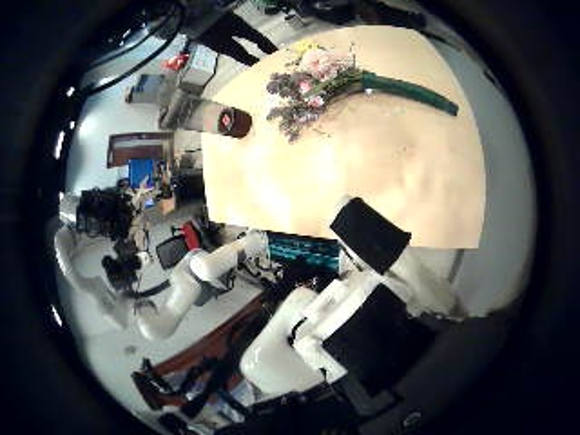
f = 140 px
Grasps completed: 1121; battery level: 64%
> Find the distance between pixel [270, 156] and the spot at pixel [234, 122]. Reply in plain English.
That's roughly 0.188 metres.
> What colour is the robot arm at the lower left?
The robot arm is white.
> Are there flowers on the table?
Yes, there are flowers on the table.
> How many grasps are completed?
1121 grasps are completed.
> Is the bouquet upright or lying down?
The bouquet is lying down.
> Depth ordering question: the pale wooden table at pixel [390, 154] in front of pixel [251, 280] relative to the camera?
yes
